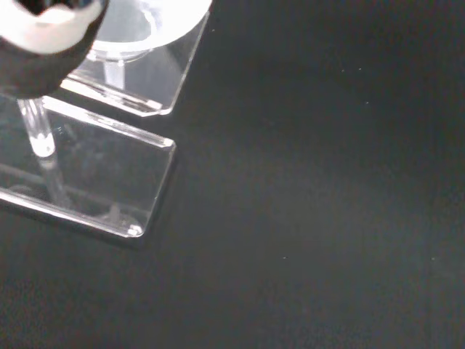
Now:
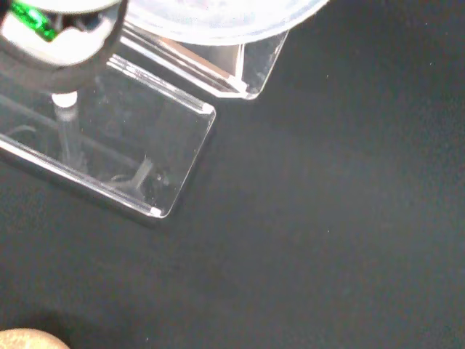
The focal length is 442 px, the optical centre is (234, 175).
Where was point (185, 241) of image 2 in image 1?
[160, 254]
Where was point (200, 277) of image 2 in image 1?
[177, 283]
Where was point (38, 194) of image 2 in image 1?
[30, 231]
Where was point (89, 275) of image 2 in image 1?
[80, 293]
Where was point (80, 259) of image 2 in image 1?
[71, 280]
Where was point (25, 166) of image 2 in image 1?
[17, 210]
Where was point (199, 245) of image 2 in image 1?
[173, 256]
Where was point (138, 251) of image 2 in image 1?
[120, 267]
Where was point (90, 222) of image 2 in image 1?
[77, 249]
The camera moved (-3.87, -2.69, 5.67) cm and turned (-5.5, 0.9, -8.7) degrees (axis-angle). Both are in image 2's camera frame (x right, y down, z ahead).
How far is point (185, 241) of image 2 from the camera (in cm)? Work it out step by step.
Same point in image 1: (160, 254)
Lens distortion: small
Without the rotation = (160, 254) rotated by (5.5, -0.9, 8.7) degrees = (146, 199)
Shift in y = 199 - 241 = -42 px
Pixels from centre = 199 - 175 = 24 px
Depth = (focal length · move down - pixels from centre · move ahead) / shift = (442 · (-2.69) - 24 · 5.67) / (-42) = (-1188.98 - 136.08) / (-42) = -1325.06 / (-42) = 31.5 cm
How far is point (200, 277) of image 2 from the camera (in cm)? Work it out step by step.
Same point in image 1: (177, 283)
Lens distortion: small
Without the rotation = (177, 283) rotated by (5.5, -0.9, 8.7) degrees = (159, 229)
Shift in y = 229 - 277 = -48 px
Pixels from centre = 229 - 175 = 54 px
Depth = (focal length · move down - pixels from centre · move ahead) / shift = (442 · (-2.69) - 54 · 5.67) / (-48) = (-1188.98 - 306.18) / (-48) = -1495.16 / (-48) = 31.1 cm
